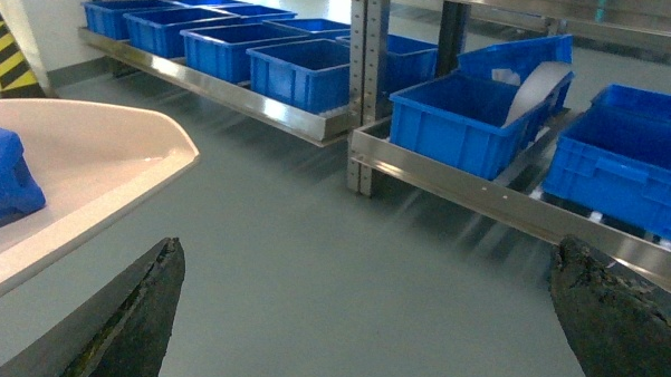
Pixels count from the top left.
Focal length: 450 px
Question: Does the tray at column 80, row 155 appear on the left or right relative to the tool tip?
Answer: Left.

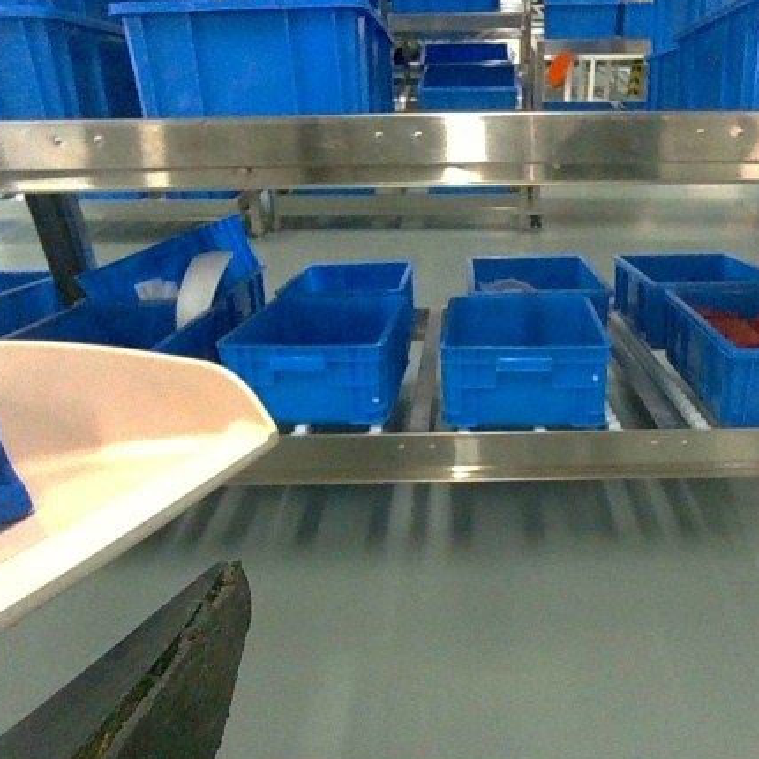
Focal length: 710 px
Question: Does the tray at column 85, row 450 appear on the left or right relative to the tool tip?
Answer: Left.

